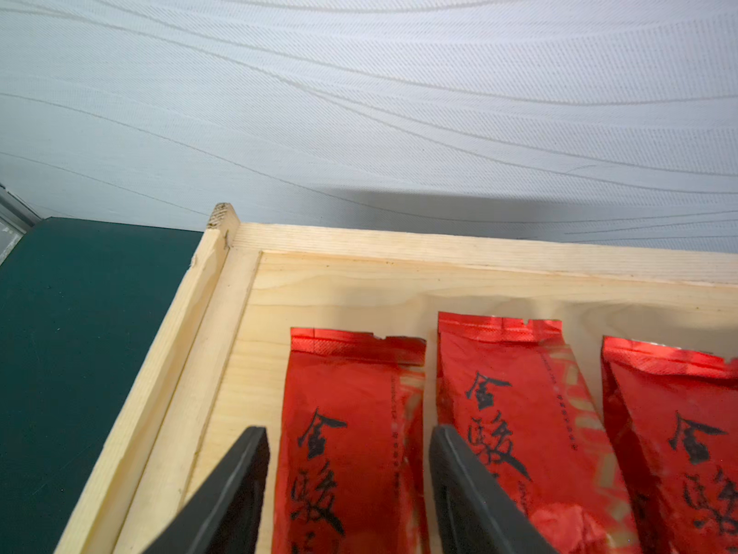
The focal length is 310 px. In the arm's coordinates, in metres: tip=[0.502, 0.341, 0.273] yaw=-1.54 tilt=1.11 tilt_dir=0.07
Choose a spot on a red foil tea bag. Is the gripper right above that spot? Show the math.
Red foil tea bag: at (689, 405)
Going straight down, the gripper lands at: (343, 446)
Error right in the picture ≈ 0.119 m
Error up in the picture ≈ 0.013 m
Picture right, in the arm's axes = (cos(yaw), sin(yaw)) = (cos(-1.54), sin(-1.54)) = (0.031, -1.000)
Picture up, in the arm's axes = (-sin(yaw), cos(yaw)) = (1.000, 0.031)
Move = error right × picture right + error up × picture up = 0.119 × (0.031, -1.000) + 0.013 × (1.000, 0.031) = (0.017, -0.119) m
Goal = tip + move = (0.502, 0.341) + (0.017, -0.119) = (0.519, 0.222) m
Length of the move = √(0.017² + (-0.119)²) = 0.120 m
Lined up (within 0.02 m)? 0.120 ≥ 0.02, so no
